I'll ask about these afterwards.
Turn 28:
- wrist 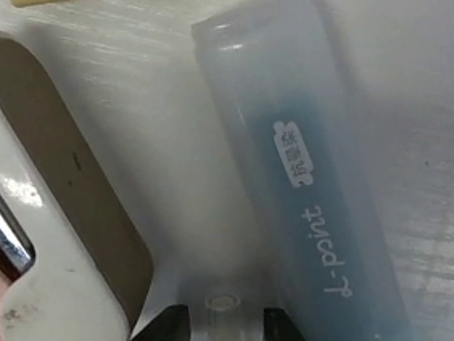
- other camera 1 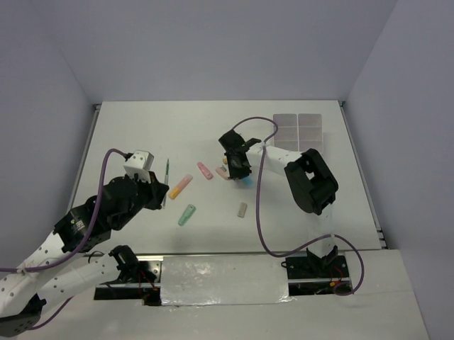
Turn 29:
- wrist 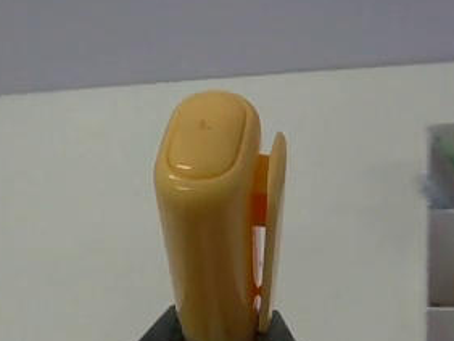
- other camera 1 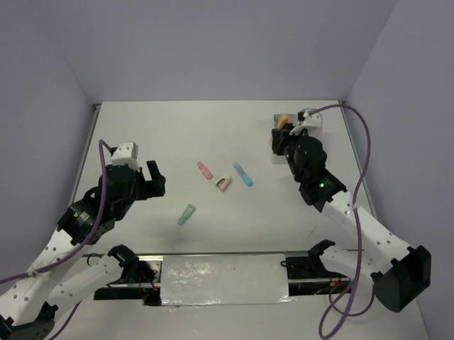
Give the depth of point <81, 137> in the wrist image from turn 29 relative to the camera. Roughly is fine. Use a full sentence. The estimated depth of point <81, 137> in the wrist image from turn 29 from the camera is 65 cm.
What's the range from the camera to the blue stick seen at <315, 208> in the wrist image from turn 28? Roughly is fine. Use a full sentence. In camera coordinates, the blue stick seen at <315, 208> in the wrist image from turn 28 has a depth of 12 cm.
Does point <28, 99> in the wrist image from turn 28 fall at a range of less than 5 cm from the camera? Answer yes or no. No.
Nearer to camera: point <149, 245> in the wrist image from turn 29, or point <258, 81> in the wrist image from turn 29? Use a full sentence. From the camera's viewpoint, the closer of point <149, 245> in the wrist image from turn 29 and point <258, 81> in the wrist image from turn 29 is point <149, 245> in the wrist image from turn 29.
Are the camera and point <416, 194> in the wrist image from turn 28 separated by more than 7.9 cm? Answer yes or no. Yes.
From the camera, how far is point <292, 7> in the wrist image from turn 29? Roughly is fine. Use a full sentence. From where the picture was taken, point <292, 7> in the wrist image from turn 29 is about 58 cm away.
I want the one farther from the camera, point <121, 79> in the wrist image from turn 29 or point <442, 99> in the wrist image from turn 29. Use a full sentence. From the camera's viewpoint, the farther of point <121, 79> in the wrist image from turn 29 and point <442, 99> in the wrist image from turn 29 is point <121, 79> in the wrist image from turn 29.
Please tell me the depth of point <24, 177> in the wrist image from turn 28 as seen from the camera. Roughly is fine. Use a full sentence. The camera depth at point <24, 177> in the wrist image from turn 28 is 11 cm.
